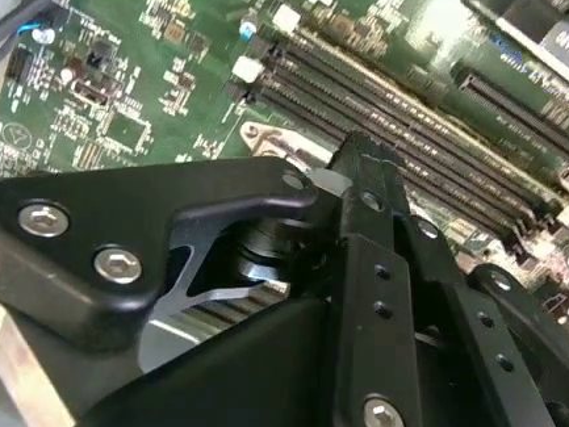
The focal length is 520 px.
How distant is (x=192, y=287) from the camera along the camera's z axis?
0.337ft

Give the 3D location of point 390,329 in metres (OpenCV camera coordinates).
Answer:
(0.016, 0.018, 0.079)

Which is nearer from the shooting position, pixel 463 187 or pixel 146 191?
pixel 146 191

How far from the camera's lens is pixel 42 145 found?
23.6cm

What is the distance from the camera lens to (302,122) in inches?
8.47

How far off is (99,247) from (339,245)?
4.4cm

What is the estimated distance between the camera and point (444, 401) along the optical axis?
0.257 ft

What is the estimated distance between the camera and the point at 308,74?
204 mm

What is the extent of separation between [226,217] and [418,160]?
142mm

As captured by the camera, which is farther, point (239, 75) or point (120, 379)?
point (239, 75)

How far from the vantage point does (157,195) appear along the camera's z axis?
0.290ft

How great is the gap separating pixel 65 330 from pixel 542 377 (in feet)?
0.275

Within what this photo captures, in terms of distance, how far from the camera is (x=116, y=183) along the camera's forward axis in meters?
0.087

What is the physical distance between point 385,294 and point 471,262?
171 mm

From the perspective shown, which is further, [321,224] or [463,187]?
[463,187]

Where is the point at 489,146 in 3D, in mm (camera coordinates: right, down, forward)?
(87, -28, 213)

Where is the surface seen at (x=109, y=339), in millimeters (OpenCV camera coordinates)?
(-23, 16, 71)

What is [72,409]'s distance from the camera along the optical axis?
0.209 ft

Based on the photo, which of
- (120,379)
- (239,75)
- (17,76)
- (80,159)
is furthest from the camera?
(80,159)

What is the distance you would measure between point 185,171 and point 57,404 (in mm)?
46

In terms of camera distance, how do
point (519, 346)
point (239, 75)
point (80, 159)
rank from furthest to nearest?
point (80, 159) → point (239, 75) → point (519, 346)

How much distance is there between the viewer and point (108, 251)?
0.074m
